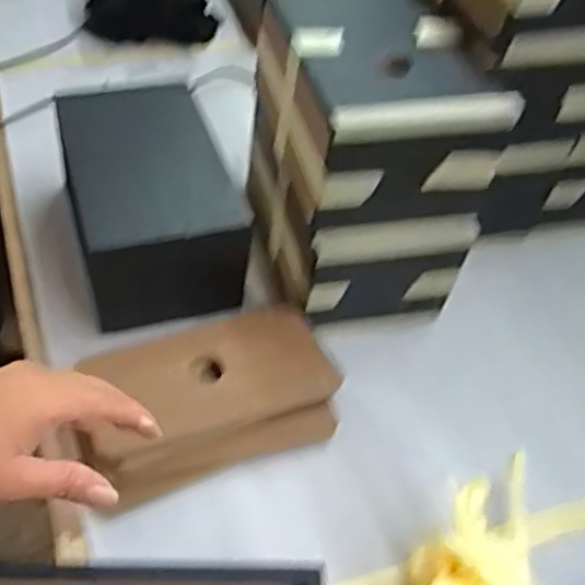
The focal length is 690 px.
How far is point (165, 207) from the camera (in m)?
0.589
